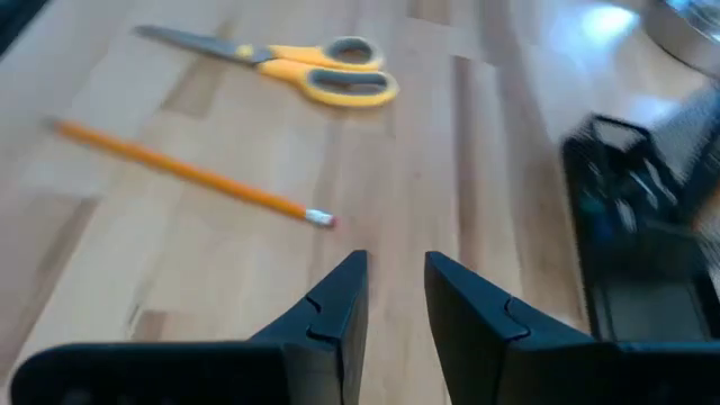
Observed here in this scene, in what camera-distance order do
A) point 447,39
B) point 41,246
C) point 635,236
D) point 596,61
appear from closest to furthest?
point 41,246 < point 635,236 < point 447,39 < point 596,61

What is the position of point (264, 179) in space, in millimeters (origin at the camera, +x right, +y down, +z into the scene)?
(-66, -16, 235)

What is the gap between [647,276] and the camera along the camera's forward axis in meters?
0.264

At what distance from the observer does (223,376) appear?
0.112 ft

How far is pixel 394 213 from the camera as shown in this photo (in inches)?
9.63

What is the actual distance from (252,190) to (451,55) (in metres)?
0.224

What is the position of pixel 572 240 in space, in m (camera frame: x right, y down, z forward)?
(0.150, 0.027, 0.267)

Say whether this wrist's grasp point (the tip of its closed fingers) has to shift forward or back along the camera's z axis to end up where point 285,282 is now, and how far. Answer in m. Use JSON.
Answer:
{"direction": "forward", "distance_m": 0.098}

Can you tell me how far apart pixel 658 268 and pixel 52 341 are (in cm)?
36.9

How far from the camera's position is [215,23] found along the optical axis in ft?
0.947

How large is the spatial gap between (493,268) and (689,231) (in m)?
0.130

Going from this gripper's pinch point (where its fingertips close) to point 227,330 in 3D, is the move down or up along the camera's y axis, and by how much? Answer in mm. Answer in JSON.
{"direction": "down", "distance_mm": 47}

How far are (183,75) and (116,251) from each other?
0.133 m

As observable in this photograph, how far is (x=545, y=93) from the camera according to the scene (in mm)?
340

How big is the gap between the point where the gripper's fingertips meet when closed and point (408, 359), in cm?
11.7

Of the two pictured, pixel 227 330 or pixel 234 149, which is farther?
pixel 234 149

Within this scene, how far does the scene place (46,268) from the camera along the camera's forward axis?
0.184 metres

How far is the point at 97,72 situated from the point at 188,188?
0.363 ft

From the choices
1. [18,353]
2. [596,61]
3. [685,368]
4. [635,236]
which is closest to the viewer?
[685,368]

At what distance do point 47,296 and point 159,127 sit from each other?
0.370ft

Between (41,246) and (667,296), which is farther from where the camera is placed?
(667,296)

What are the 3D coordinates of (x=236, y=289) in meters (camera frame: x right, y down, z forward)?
(-0.072, 0.047, 0.199)

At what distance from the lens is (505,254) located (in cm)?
24.8

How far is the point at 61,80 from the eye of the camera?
0.235 metres

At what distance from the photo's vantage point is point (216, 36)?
282 mm

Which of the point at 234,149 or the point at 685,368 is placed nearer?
the point at 685,368

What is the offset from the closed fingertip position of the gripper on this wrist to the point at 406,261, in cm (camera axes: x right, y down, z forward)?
(1.4, 1.8, 12.1)
